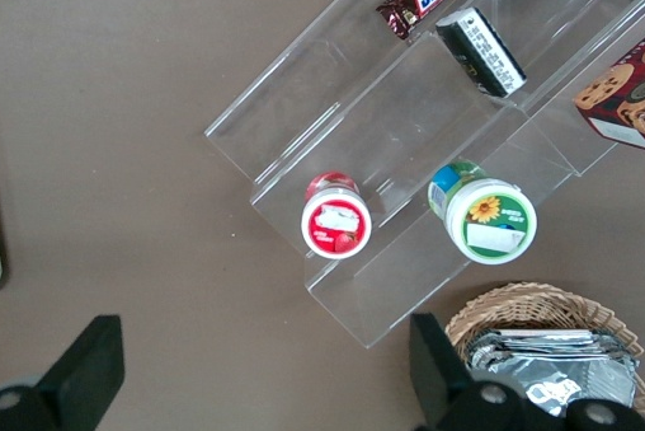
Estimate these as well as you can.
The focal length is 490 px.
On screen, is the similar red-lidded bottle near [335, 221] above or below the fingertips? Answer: The similar red-lidded bottle near [335, 221] appears above the fingertips in the camera image.
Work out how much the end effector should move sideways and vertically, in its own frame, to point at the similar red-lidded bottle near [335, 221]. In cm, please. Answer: The in-plane displacement from the gripper axis to the similar red-lidded bottle near [335, 221] amounts to 3.7 centimeters right and 3.2 centimeters down.
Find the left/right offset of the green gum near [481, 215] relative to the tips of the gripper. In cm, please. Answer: Seen from the wrist camera, the green gum near [481, 215] is offset from the fingertips by 12.6 centimeters right.
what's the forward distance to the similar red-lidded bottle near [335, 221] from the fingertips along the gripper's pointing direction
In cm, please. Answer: Depth-wise, along the approach, the similar red-lidded bottle near [335, 221] lies in front of the fingers by 22.4 centimeters.
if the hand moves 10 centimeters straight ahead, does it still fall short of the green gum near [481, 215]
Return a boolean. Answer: True
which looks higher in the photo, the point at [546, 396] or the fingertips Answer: The fingertips are higher in the photo.
